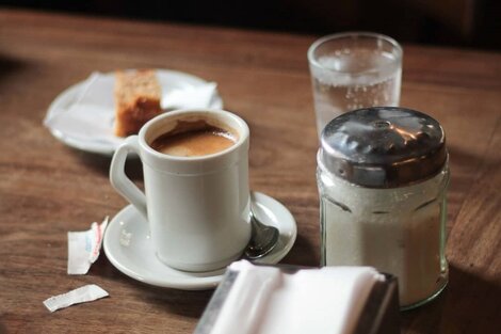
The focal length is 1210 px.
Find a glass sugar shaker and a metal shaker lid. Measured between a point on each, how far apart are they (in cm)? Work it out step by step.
Glass sugar shaker: at (385, 196), depth ≈ 68.7 cm
Metal shaker lid: at (383, 146), depth ≈ 68.1 cm
Gap across the image ≈ 2.8 cm
Depth gap = 68.7 − 68.1 = 0.6 cm
Total distance = √(gap across the image² + depth gap²) = √(2.8² + 0.6²) = 2.9 cm
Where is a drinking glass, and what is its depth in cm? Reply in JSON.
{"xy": [354, 74], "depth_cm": 90.3}
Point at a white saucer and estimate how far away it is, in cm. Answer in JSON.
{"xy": [158, 273], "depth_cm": 75.6}
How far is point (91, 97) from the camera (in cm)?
99.1
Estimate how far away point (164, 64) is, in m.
1.085
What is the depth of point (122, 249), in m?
0.783
